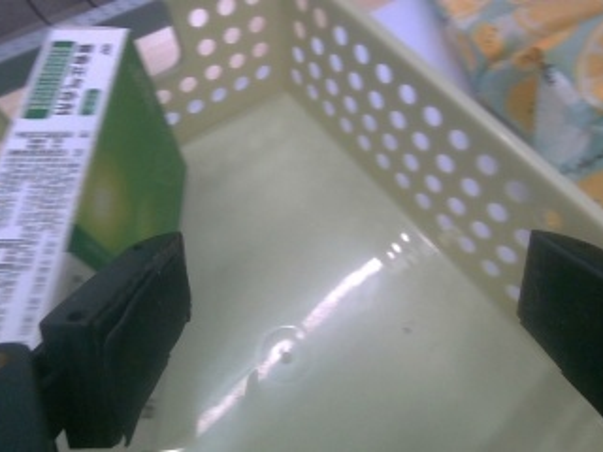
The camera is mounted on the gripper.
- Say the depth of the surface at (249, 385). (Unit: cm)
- I'd estimate 18.5 centimetres.
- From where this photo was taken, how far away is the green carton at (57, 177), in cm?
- 12.1 centimetres, roughly.
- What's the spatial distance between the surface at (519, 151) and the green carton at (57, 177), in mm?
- About 152 millimetres, straight-line.
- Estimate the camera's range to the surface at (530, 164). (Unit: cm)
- 14.3 centimetres.
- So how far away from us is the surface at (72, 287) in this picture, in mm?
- 112 millimetres or so.
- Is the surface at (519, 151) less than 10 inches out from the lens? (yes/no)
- Yes
